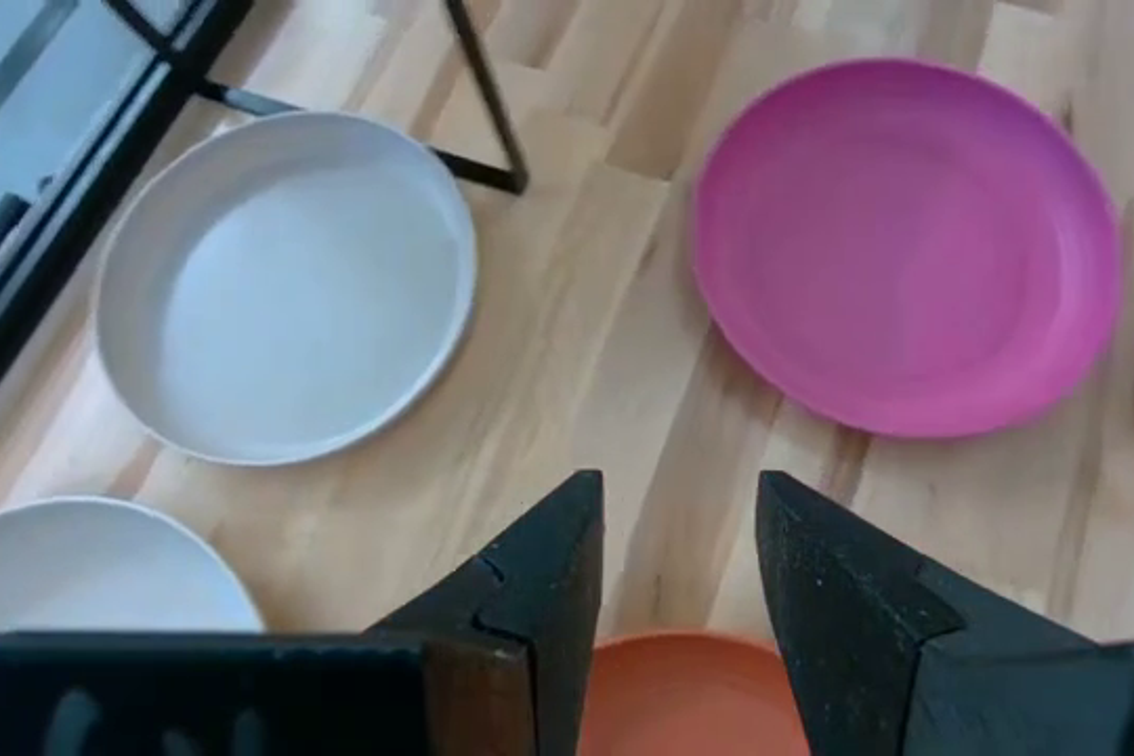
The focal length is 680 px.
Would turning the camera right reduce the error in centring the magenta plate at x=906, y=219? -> yes
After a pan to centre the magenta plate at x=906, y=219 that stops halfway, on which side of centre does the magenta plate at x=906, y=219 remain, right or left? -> right
